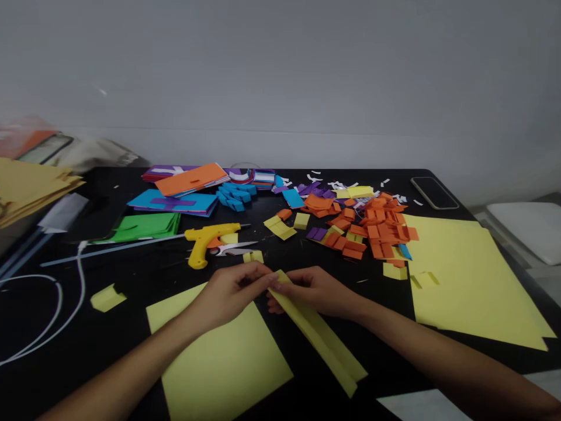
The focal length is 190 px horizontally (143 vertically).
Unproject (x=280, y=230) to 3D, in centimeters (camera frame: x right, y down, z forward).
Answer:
(0.1, 5.9, 40.4)

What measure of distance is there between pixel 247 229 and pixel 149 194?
0.808 ft

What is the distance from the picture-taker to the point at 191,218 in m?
0.45

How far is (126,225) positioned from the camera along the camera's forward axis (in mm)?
394

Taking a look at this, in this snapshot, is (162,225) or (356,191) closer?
(162,225)

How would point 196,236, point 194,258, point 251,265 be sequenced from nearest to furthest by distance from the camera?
point 251,265 < point 194,258 < point 196,236

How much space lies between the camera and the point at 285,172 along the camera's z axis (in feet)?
1.76

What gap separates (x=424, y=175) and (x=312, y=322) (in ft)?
2.00

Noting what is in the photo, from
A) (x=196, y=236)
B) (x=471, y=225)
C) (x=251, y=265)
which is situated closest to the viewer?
(x=251, y=265)

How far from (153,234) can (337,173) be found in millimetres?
500

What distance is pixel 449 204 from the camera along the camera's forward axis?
0.47 metres

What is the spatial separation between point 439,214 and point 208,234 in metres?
0.57

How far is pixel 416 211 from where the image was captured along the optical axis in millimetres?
468

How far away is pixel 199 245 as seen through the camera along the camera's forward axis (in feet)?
1.14

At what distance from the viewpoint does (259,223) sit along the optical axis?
42.7 centimetres

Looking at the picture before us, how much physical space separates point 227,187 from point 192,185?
7.7 centimetres

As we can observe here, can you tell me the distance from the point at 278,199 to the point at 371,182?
0.938ft

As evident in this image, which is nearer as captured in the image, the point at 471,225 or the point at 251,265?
the point at 251,265

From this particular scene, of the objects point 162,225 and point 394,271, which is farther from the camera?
point 162,225

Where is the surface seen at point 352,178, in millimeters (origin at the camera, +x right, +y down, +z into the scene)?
(216, -127, 540)

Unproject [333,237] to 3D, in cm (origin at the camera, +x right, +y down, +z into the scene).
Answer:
(11.1, 7.6, 38.0)

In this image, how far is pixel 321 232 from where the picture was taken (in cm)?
39.1

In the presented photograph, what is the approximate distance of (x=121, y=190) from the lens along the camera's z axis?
0.59 metres
